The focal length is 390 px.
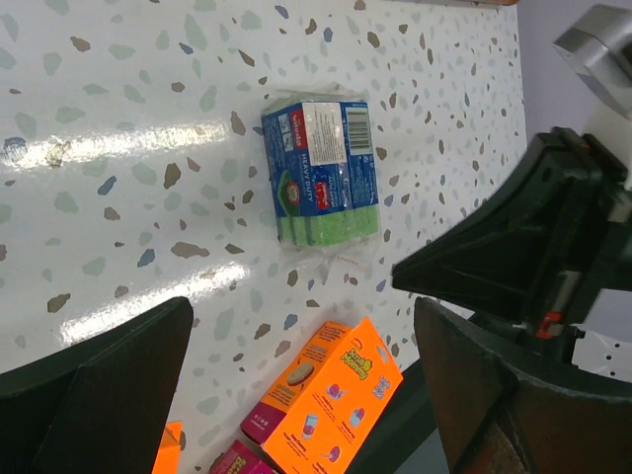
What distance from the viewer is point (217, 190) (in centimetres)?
31.9

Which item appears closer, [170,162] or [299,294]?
[170,162]

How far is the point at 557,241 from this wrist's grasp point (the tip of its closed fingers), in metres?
0.135

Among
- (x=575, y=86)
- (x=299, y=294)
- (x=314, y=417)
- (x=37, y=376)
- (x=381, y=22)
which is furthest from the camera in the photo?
(x=575, y=86)

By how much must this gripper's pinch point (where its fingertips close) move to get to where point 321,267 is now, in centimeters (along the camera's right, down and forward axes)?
(0.7, 0.3, 25.0)

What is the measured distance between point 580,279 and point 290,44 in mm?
310

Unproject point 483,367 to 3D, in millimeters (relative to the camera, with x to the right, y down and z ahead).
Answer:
(36, 29, 86)

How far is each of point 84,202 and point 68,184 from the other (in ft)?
0.049

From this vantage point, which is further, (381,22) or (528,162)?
(381,22)

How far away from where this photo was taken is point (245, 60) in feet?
1.086

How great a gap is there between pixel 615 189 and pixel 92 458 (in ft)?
0.700

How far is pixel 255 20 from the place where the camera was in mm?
335

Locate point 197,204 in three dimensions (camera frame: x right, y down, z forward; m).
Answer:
(-0.100, -0.028, 0.309)

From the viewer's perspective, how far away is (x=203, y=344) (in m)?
0.317

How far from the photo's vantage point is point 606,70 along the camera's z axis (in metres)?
0.155

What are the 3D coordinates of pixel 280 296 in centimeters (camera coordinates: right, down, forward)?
(-3.9, 5.4, 36.6)

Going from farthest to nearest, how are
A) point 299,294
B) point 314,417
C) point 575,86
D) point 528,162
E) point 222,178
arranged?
point 575,86 > point 299,294 > point 314,417 > point 222,178 > point 528,162

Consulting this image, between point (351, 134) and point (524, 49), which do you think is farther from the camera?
point (524, 49)

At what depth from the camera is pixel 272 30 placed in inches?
13.67

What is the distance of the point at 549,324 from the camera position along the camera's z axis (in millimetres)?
210

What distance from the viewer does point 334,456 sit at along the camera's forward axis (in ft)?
1.173

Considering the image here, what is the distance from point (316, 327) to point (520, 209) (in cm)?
24.9

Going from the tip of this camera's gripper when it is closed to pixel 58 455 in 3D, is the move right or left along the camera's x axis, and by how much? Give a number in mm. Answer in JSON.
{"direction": "left", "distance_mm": 42}

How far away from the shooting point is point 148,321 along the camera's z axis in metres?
0.113

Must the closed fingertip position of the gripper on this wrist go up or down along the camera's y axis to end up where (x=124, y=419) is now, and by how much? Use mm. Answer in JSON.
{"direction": "down", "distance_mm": 21}

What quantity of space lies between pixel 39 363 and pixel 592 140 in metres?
0.241
